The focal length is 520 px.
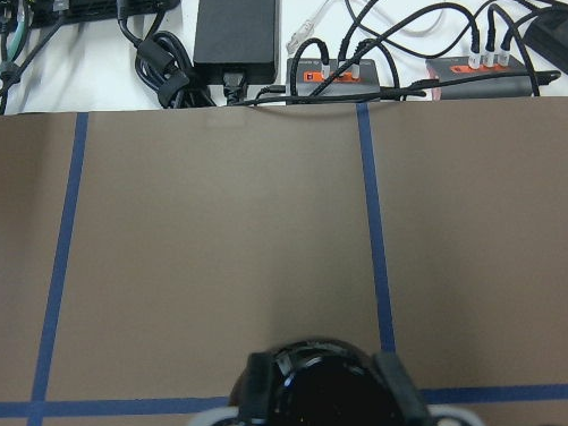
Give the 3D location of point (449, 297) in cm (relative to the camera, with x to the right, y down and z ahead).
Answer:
(12.1, 6.2, 38.6)

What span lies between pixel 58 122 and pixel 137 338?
0.665 ft

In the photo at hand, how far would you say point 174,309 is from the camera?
0.39m

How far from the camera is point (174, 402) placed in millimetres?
360

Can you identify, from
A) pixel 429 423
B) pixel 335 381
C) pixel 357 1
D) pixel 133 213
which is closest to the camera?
pixel 429 423

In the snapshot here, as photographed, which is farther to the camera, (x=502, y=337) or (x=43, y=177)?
(x=43, y=177)

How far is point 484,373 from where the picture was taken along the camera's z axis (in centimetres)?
36.4

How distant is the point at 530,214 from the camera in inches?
16.16

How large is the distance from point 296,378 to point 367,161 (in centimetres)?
30.5

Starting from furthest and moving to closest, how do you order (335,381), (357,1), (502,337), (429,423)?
(357,1) → (502,337) → (335,381) → (429,423)

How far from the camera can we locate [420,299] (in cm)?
38.5

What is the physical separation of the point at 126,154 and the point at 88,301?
0.12 meters

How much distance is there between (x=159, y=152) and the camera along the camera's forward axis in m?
0.44

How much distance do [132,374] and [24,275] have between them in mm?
115

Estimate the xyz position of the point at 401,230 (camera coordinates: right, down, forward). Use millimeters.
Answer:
(91, 14, 407)

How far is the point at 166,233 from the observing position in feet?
1.34

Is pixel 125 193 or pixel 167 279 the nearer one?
pixel 167 279

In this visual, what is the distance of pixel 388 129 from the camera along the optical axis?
1.450 ft

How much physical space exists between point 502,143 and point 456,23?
0.661 ft

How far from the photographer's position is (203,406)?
35.9 centimetres

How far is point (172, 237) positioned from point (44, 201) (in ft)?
0.36

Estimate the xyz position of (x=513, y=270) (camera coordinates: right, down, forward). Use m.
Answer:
(0.171, 0.043, 0.393)

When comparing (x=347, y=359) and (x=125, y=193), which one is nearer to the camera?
(x=347, y=359)
